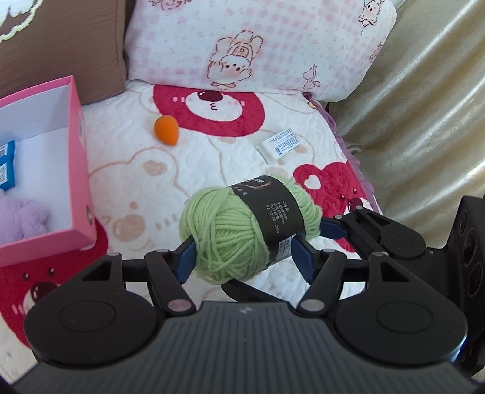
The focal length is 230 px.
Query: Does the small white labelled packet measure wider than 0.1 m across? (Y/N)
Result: N
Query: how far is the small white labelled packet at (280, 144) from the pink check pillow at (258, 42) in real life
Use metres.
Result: 0.204
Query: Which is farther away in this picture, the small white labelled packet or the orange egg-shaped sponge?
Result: small white labelled packet
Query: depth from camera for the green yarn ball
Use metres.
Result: 0.139
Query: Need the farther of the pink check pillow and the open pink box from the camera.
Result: pink check pillow
